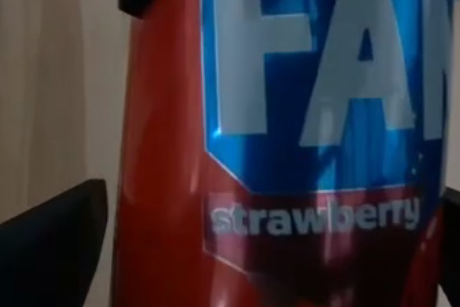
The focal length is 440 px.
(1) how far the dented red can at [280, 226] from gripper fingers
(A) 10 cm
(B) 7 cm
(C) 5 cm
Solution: (C) 5 cm
